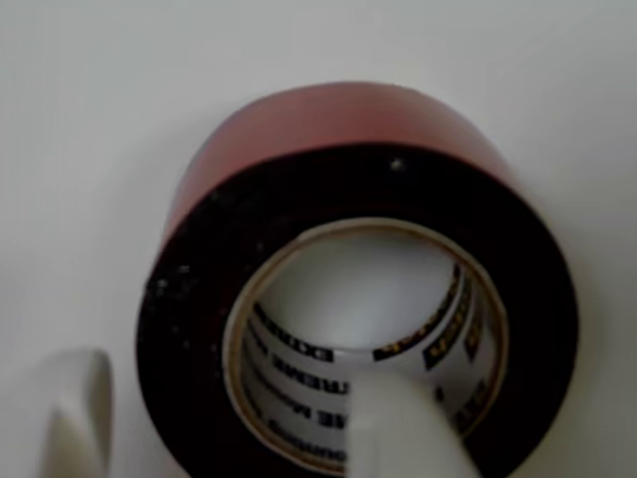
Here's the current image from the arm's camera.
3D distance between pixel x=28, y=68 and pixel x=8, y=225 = 5.5 cm
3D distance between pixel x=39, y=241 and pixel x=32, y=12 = 7.8 cm
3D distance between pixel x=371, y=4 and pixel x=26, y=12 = 11.7 cm
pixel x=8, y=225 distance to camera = 13.3 cm
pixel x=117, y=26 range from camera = 13.9 cm
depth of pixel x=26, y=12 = 13.6 cm
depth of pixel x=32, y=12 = 13.6 cm
